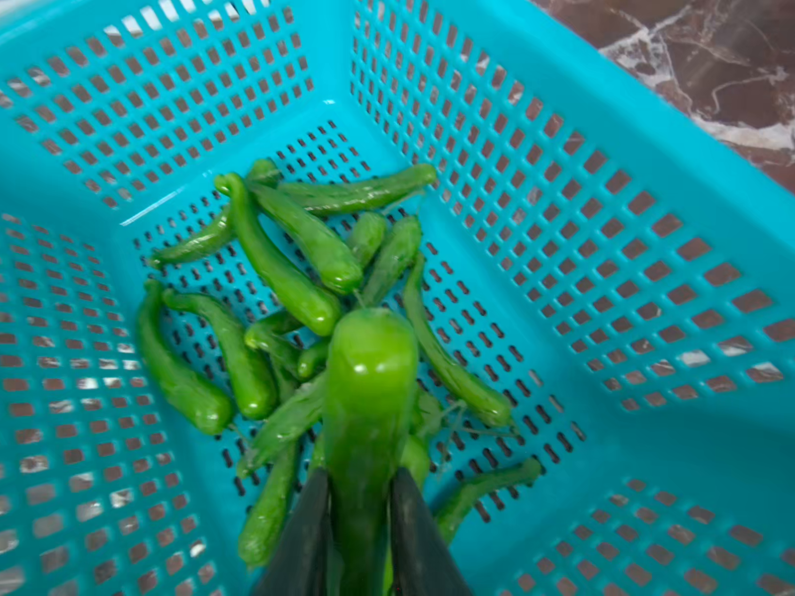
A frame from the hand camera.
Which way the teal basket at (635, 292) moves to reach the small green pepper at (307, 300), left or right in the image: left.
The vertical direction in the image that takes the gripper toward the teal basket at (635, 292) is up.
